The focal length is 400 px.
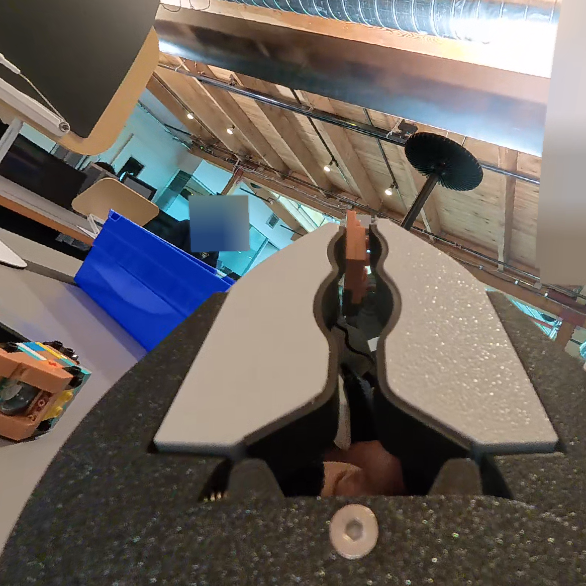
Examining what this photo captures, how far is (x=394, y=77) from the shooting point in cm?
261.9

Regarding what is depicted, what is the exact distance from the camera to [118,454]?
7.0 centimetres

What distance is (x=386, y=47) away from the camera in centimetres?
271.2

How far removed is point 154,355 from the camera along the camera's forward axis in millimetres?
86

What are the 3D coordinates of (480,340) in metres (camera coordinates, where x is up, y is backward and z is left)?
(-0.009, -0.078, -0.039)

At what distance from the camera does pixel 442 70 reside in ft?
8.024

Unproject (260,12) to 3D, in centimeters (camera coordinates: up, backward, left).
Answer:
(235.1, -325.2, 24.2)

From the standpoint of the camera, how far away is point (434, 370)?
7.4 cm

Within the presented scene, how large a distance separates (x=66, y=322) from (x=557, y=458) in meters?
0.427

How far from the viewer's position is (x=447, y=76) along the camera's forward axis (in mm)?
2414

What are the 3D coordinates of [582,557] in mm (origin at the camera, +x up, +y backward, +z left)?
(-31, -45, -34)

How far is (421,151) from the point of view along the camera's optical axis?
180.2cm

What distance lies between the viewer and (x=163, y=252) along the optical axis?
0.497 meters
